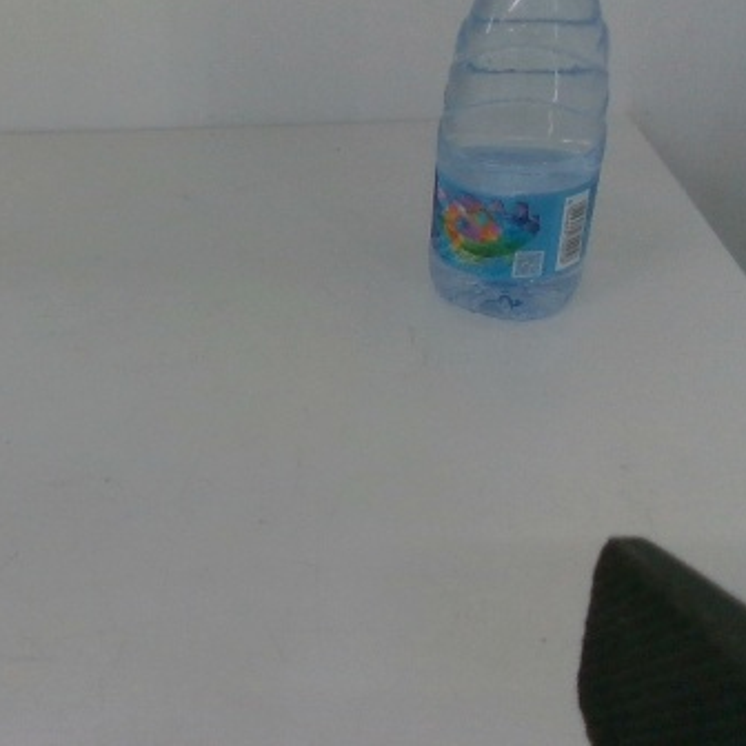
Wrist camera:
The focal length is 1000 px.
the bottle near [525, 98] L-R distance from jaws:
106 mm to the right
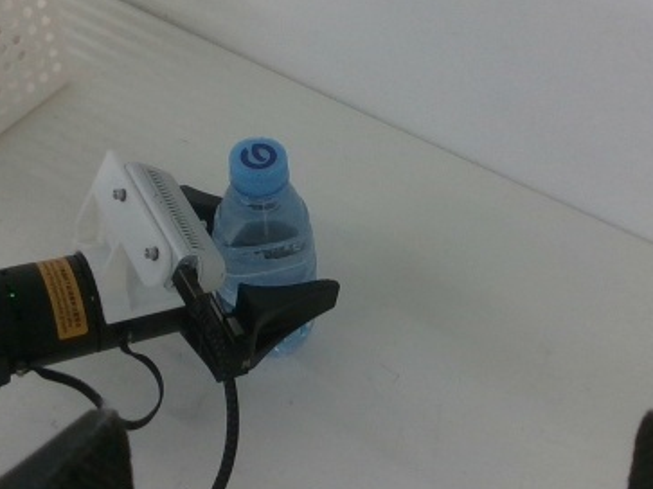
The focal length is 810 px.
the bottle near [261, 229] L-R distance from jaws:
50 mm to the left
